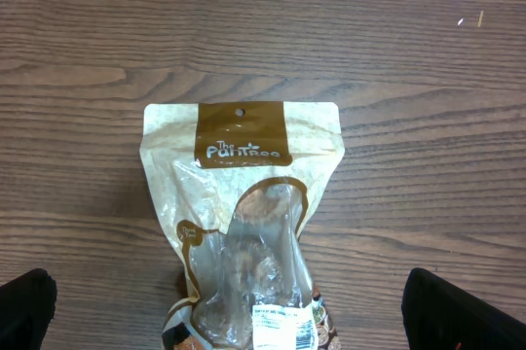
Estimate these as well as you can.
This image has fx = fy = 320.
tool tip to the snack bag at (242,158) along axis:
13.9 cm
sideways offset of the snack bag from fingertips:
1.5 cm right
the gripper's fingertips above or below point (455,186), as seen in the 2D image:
below
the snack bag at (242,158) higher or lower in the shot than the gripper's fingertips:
higher
